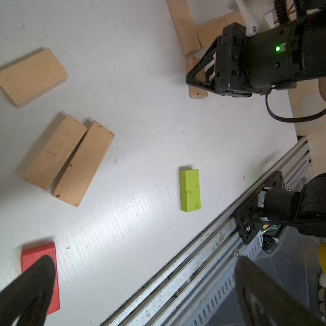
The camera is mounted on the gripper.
the flat red block located at <33, 253> left or right of hand: Left
